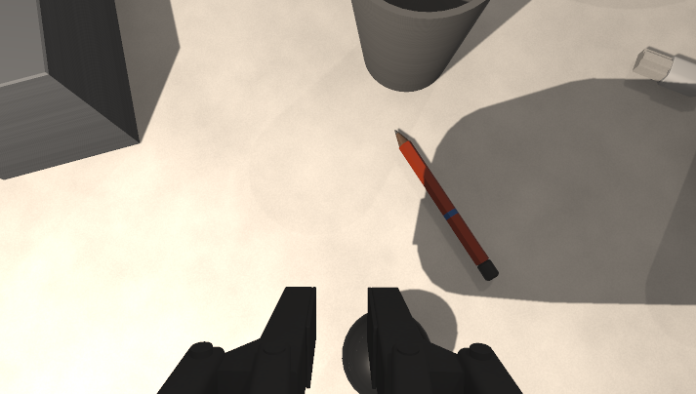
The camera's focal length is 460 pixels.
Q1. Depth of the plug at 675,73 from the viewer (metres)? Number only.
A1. 0.24

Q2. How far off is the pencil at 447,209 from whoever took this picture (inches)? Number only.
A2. 9

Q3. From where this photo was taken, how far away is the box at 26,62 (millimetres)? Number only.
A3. 177

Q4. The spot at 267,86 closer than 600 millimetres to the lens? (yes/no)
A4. yes

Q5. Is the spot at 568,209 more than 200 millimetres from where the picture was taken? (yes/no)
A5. yes

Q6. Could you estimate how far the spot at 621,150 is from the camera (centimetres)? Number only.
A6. 25

